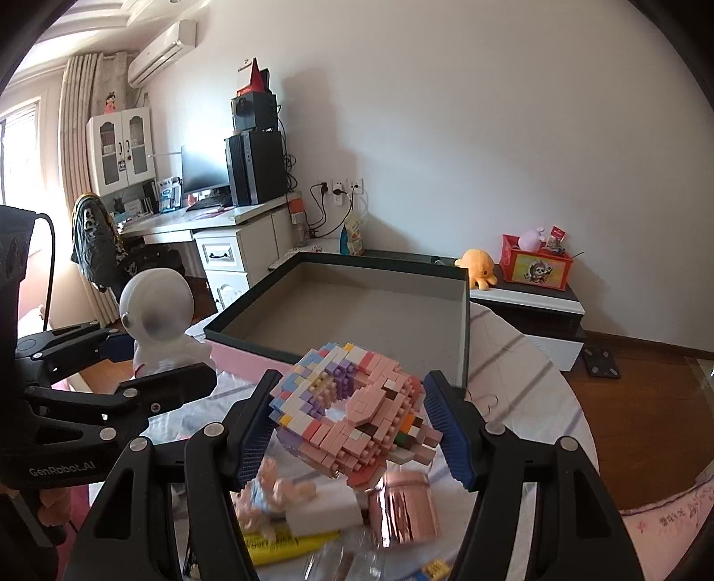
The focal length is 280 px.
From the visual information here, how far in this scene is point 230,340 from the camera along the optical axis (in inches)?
10.71

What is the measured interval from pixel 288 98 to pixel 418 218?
1003 mm

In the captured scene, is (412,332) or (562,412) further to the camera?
(412,332)

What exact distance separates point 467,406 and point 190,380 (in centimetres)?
12.2

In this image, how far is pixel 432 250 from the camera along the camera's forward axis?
138.6 cm

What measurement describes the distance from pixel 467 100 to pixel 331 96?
68.3 centimetres

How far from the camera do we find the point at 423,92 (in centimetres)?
98.9

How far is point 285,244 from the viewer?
4.602 ft

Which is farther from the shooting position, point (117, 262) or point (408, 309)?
point (117, 262)

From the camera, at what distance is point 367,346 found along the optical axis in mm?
329

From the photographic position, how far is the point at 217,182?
4.638 feet

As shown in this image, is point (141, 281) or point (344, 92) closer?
point (141, 281)

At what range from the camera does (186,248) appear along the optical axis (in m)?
2.10

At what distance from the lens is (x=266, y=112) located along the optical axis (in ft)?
3.57

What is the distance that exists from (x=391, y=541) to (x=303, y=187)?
1575 mm

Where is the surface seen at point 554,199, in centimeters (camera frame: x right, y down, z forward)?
(100.3, -52.5, 101.1)

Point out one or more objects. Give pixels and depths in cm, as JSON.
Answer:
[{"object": "pastel brick model", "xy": [353, 411], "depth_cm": 8.6}, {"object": "rose-gold cup", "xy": [406, 505], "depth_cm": 13.8}, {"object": "round counter", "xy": [527, 380], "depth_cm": 25.6}]

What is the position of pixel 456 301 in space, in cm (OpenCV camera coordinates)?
(16.2, -0.8, 40.4)
